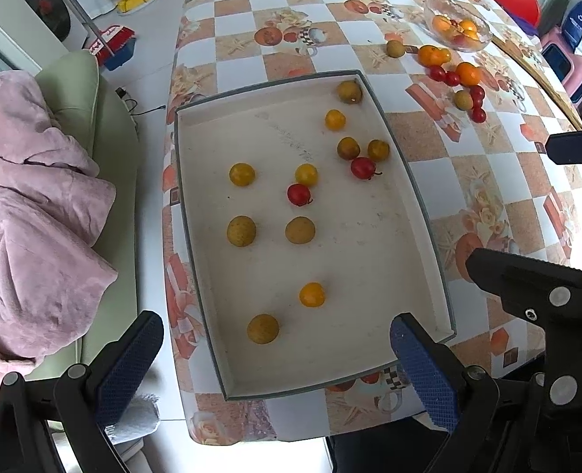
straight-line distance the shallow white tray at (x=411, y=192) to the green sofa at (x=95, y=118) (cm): 75.9
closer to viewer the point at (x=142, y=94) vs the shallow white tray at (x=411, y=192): shallow white tray at (x=411, y=192)
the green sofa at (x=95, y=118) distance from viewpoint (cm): 54.8
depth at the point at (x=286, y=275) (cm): 24.6
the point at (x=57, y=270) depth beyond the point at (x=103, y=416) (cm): 29.2
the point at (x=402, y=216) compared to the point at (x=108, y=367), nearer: point at (x=108, y=367)
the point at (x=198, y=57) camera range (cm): 31.2
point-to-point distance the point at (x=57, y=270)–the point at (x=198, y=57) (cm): 41.9
